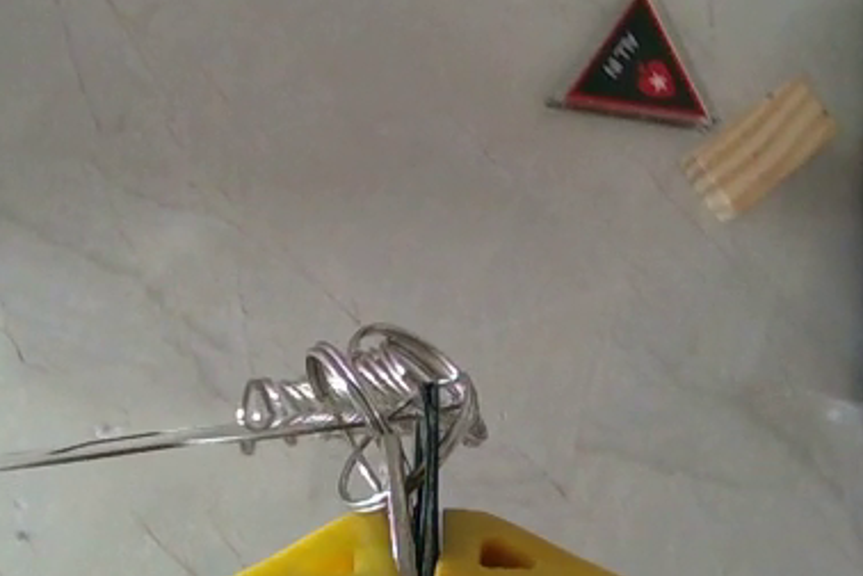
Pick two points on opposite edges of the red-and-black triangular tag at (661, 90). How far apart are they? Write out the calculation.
Actual size ~ 5.3 cm
Edges: (599, 43), (706, 125)
Size in pixels = sqrt((706 - 599)**2 + (125 - 43)**2) = 135 px
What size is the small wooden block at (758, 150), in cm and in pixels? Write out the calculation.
Actual size ~ 6.4 cm
Edges: (696, 195), (822, 105)
Size in pixels = sqrt((822 - 696)**2 + (195 - 105)**2) = 155 px
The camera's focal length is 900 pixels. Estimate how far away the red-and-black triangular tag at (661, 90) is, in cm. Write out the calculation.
Distance = focal length * actual size / size in pixels = 900 * 5.3 / 135 = 35.3 cm
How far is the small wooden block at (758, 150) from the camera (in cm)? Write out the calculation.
Distance = focal length * actual size / size in pixels = 900 * 6.4 / 155 = 37.2 cm
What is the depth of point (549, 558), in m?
0.08
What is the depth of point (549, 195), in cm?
34.4
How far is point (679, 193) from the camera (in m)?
0.35
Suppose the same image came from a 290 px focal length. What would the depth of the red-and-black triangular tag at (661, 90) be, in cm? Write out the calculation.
Distance = focal length * actual size / size in pixels = 290 * 5.3 / 135 = 11.4 cm
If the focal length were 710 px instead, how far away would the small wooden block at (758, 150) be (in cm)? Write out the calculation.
Distance = focal length * actual size / size in pixels = 710 * 6.4 / 155 = 29.3 cm
